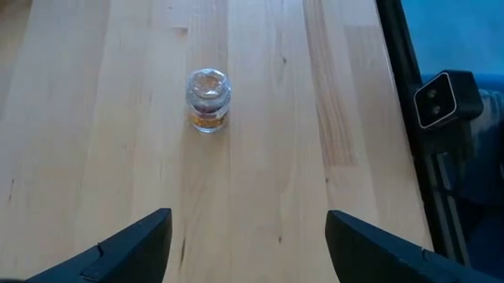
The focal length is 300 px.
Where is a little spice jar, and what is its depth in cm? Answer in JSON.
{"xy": [208, 86], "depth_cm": 26.2}
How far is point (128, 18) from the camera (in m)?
0.36
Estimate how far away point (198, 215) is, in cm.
28.0
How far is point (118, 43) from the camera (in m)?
0.34
